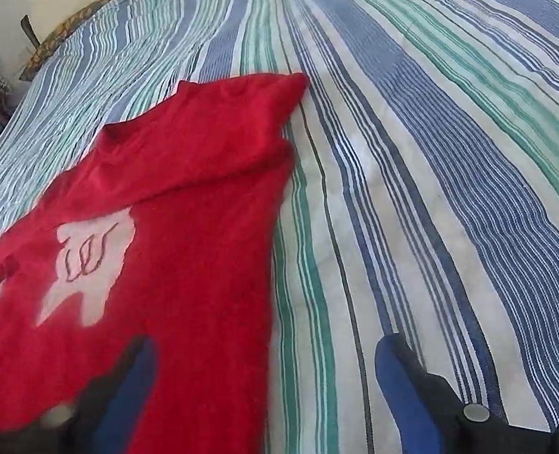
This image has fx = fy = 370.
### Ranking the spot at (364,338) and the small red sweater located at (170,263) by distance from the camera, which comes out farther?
small red sweater located at (170,263)

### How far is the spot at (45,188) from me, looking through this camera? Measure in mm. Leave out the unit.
498

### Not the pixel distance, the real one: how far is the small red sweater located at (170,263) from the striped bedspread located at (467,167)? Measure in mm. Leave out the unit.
209

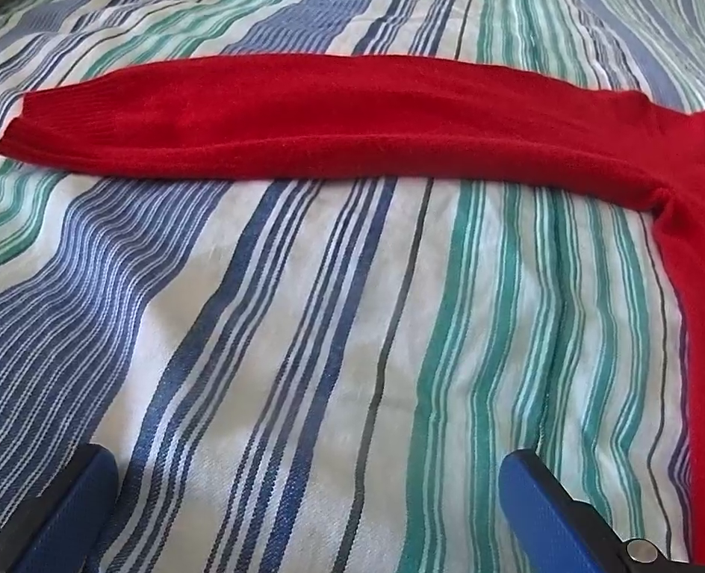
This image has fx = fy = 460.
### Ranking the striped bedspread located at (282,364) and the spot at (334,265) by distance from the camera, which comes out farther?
spot at (334,265)

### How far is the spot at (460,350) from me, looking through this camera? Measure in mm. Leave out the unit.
140

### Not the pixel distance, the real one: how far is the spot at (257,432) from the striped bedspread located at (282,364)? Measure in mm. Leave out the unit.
23

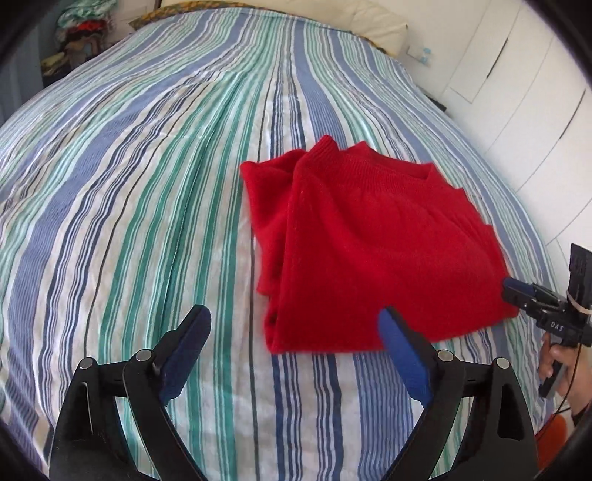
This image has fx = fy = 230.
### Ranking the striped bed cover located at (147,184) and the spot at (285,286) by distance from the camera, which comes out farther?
striped bed cover located at (147,184)

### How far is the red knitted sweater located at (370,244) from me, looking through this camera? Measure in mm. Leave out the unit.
199

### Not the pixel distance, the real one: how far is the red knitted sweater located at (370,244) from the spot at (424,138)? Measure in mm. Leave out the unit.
419

